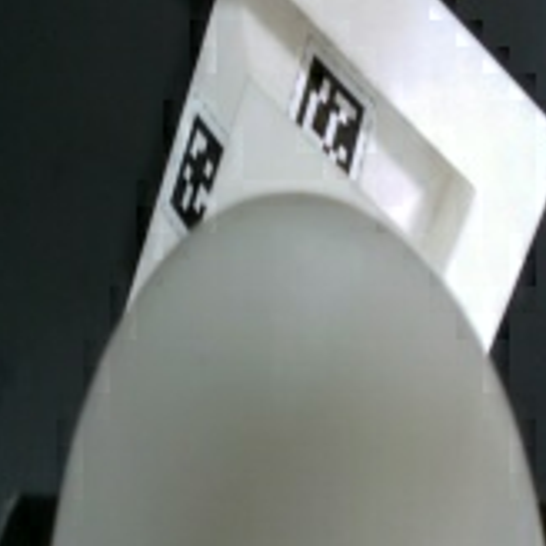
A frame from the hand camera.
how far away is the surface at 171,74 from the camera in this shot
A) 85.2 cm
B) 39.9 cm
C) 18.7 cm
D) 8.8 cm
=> C)
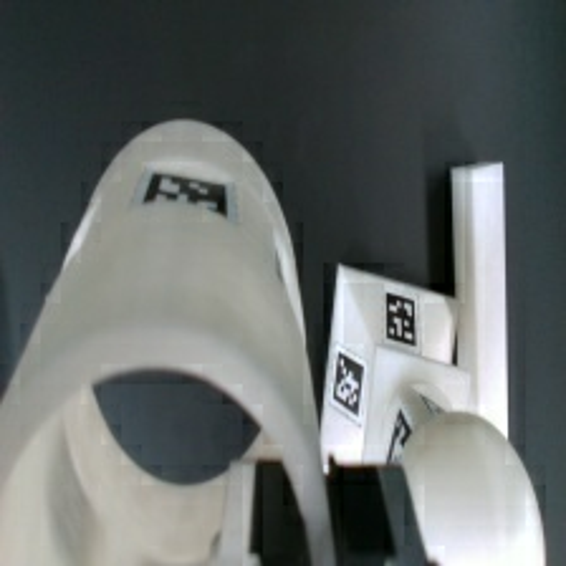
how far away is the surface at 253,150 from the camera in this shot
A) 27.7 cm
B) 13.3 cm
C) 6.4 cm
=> A)
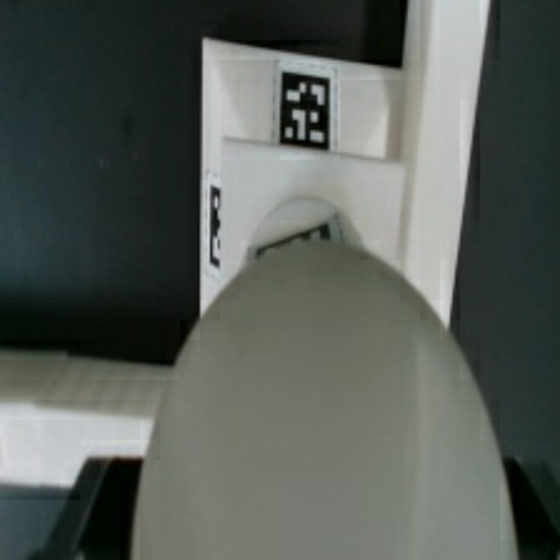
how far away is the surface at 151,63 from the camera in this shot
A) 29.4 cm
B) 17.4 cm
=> B)
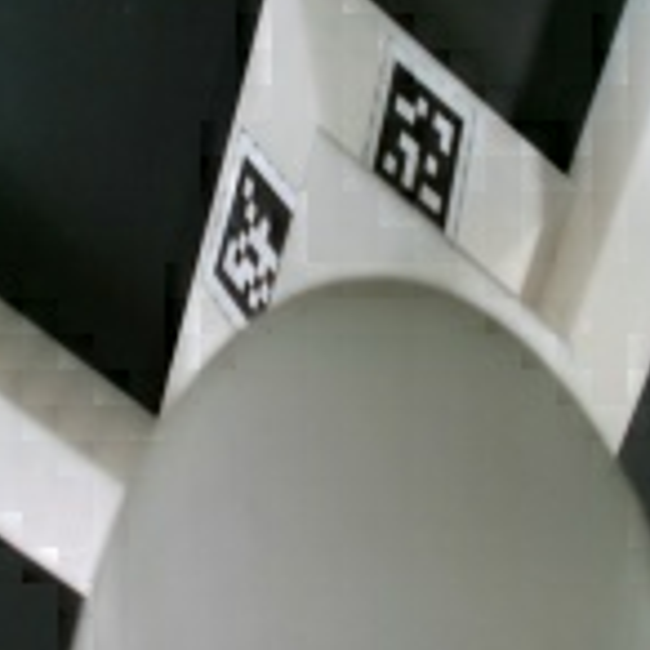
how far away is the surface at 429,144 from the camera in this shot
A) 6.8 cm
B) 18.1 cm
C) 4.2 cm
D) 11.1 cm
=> B)
